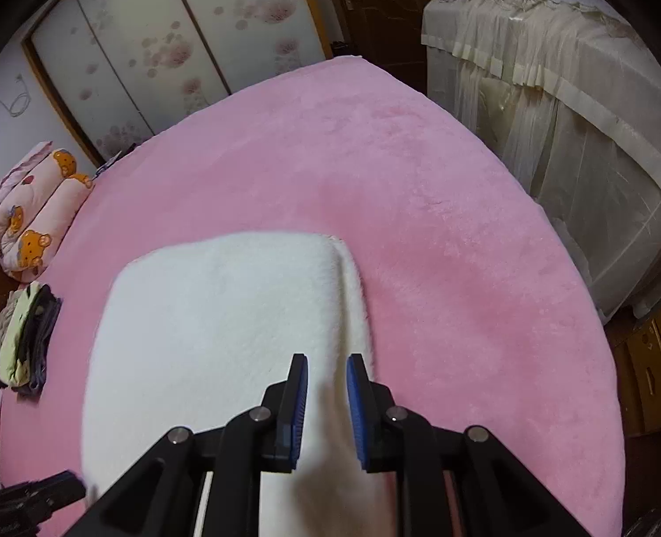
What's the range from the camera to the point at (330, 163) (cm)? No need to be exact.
38 centimetres
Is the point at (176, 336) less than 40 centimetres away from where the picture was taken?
Yes
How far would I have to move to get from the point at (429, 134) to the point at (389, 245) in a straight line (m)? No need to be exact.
0.25 metres
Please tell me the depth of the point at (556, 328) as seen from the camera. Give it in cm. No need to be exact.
17 centimetres
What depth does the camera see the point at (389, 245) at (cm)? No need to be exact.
27 centimetres
